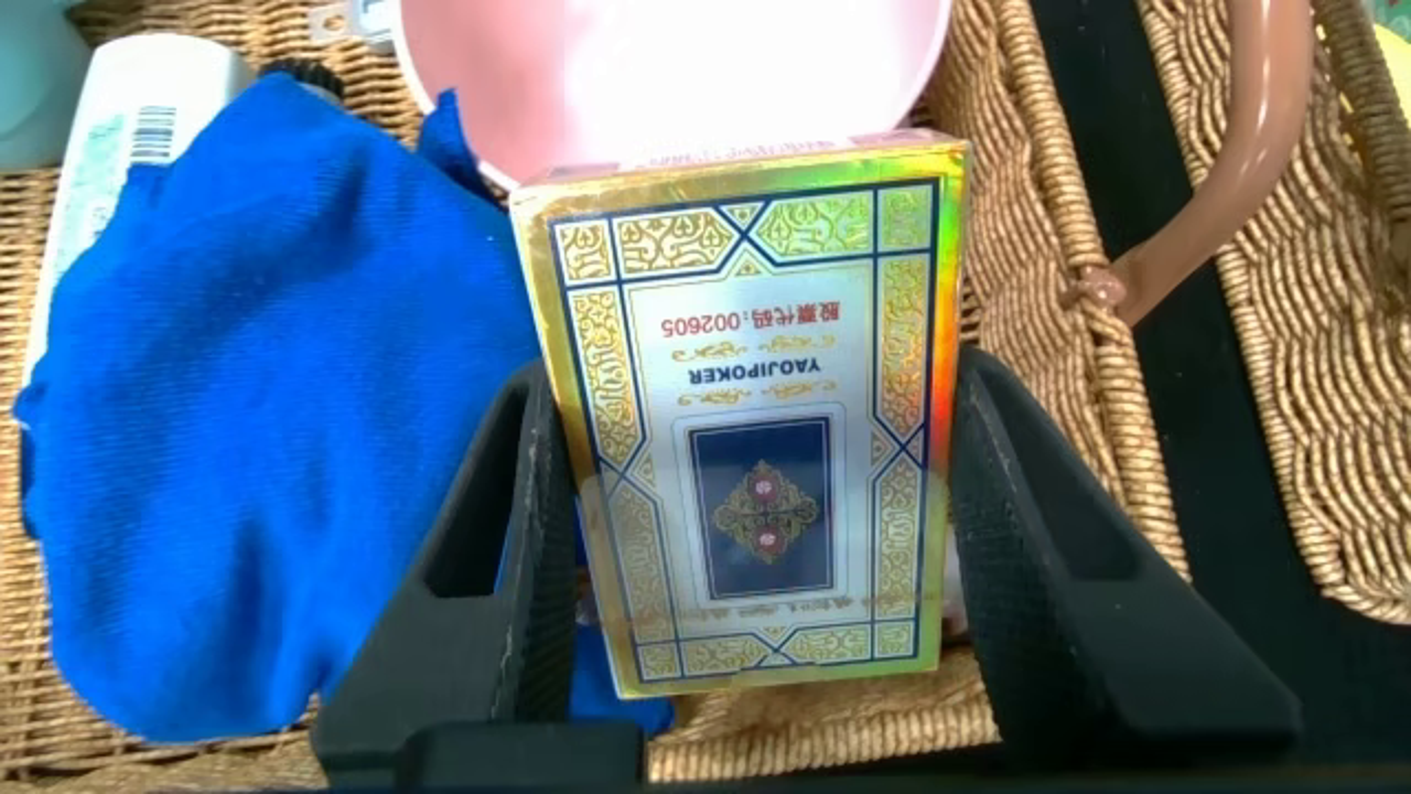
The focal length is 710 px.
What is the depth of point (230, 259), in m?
0.15
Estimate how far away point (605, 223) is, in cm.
9.0
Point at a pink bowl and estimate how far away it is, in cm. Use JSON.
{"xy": [596, 80], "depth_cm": 24.6}
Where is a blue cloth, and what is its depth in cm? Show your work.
Position in the image: (292, 327)
Edges: (75, 689), (400, 149)
Size in pixels = √((400 − 75)² + (689 − 149)²) = 630 px
Actual size ≈ 12.8 cm
Depth = focal length × actual size / size in pixels = 710 × 12.8 / 630 = 14.4 cm
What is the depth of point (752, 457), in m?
0.11
